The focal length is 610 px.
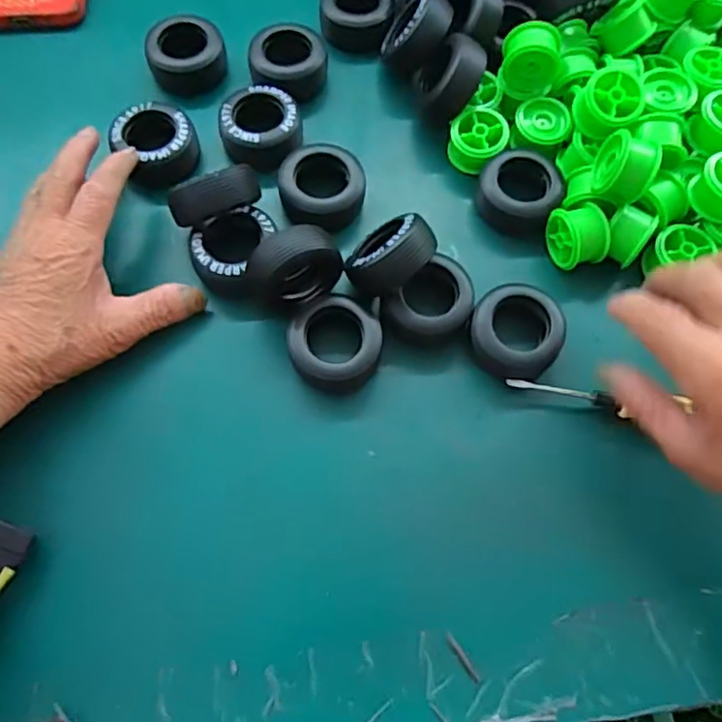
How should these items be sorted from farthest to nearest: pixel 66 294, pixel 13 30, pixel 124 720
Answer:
1. pixel 13 30
2. pixel 66 294
3. pixel 124 720

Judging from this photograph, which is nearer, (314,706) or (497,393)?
(314,706)

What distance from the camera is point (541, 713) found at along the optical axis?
26.4cm

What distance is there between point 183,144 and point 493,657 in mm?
318

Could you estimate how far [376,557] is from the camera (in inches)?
11.34

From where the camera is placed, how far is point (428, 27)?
365mm

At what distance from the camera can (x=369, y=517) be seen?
29.5 centimetres

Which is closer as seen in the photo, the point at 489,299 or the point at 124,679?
the point at 124,679

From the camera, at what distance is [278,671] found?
0.268m

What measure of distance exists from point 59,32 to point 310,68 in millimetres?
193

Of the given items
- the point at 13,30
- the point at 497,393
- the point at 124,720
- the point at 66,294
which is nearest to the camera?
the point at 124,720

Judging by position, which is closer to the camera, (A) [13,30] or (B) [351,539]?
(B) [351,539]

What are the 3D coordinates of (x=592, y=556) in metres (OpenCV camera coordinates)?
(0.111, 0.094, 0.290)

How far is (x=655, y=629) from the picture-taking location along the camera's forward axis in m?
0.280

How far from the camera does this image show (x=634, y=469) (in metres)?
0.303

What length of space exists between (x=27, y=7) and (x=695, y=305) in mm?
446

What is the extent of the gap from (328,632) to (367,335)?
142 mm

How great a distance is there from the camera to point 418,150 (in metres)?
0.389

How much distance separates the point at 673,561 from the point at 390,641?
142mm

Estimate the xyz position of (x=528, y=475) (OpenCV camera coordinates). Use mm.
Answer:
(84, 57, 302)

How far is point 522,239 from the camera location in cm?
36.0

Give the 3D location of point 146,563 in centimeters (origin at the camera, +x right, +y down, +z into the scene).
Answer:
(-10.2, 9.6, 28.8)

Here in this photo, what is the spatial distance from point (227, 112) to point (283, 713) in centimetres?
32.0
